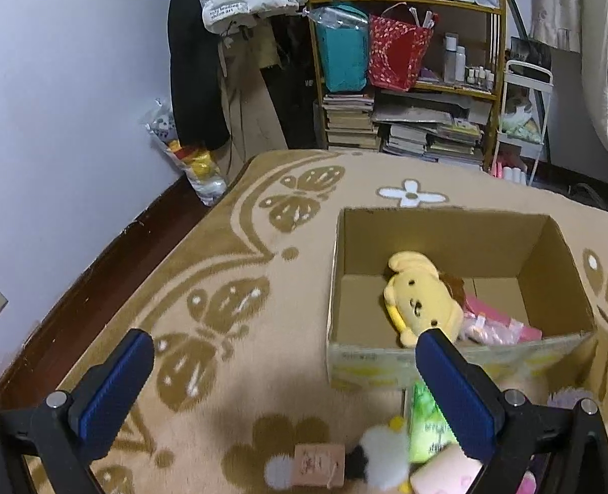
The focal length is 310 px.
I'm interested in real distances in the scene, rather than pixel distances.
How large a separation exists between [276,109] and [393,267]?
3.241 feet

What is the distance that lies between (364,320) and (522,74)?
1071 millimetres

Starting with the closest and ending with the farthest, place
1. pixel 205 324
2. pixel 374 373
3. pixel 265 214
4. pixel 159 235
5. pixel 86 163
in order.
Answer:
pixel 374 373
pixel 205 324
pixel 265 214
pixel 86 163
pixel 159 235

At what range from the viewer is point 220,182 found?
1.228 meters

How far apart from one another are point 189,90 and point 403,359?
3.466ft

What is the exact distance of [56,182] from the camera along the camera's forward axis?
2.531 ft

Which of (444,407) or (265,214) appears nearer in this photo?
(444,407)

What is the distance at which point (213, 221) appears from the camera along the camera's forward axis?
0.518 metres

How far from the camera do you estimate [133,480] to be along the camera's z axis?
21.2 centimetres

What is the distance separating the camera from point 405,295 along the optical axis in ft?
0.987

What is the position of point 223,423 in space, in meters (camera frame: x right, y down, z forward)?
(-0.077, 0.176, 0.268)

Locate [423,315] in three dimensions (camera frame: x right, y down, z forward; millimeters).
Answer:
(117, 67, 283)

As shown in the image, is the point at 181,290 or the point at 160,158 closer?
the point at 181,290

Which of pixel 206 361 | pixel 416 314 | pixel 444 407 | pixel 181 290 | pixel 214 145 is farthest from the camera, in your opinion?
pixel 214 145

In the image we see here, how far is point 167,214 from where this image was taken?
1.276 m

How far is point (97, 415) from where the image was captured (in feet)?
0.191

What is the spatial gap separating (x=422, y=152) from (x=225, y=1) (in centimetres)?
89.8

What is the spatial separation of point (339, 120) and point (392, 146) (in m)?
0.232

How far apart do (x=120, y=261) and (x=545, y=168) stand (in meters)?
1.957

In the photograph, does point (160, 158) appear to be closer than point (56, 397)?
No

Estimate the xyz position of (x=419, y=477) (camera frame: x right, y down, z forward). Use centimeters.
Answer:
(9.4, 18.2, 18.4)

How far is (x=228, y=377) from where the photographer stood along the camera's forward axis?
11.98 inches

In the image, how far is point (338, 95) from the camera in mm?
1060
